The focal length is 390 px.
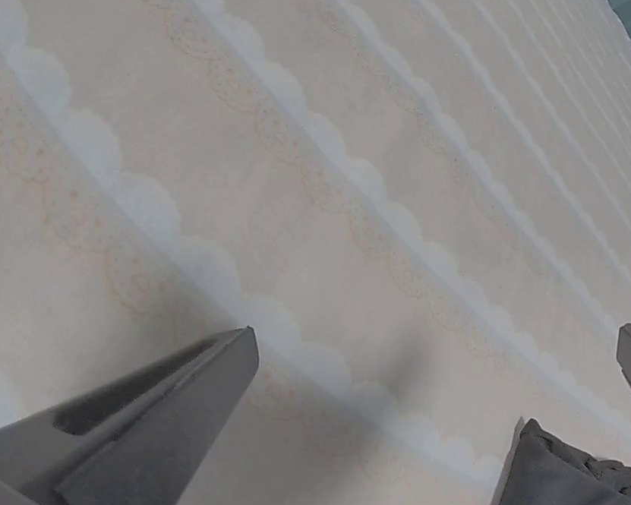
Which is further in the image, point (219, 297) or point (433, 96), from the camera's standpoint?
point (433, 96)

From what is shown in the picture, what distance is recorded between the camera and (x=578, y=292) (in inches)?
10.40

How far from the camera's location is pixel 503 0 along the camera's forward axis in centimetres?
30.6

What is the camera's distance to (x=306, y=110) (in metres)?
0.171

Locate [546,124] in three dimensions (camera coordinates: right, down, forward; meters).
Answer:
(0.202, -0.108, 0.294)

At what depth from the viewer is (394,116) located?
0.647 ft

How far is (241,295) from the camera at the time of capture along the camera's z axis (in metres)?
0.146

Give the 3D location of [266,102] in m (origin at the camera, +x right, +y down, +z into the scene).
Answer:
(-0.023, -0.061, 0.161)

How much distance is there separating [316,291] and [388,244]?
0.043 meters

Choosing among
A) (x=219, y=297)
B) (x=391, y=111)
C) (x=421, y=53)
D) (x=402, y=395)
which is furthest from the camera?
(x=421, y=53)

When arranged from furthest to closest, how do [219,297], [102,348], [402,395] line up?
[402,395] → [219,297] → [102,348]

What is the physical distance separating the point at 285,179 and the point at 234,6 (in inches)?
3.27

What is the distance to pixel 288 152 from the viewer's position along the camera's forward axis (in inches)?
6.43

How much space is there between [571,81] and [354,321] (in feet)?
1.320

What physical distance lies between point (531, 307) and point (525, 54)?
0.246 metres

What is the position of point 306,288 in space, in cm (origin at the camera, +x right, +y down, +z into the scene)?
(-0.4, 1.4, 15.9)

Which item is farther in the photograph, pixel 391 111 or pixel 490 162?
pixel 490 162

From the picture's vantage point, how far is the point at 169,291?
13.4cm

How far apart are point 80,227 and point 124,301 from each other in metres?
0.026

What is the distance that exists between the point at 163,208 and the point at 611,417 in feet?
1.116

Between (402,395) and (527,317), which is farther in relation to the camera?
(527,317)

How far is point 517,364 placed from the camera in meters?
0.212

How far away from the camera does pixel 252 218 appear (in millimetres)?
152
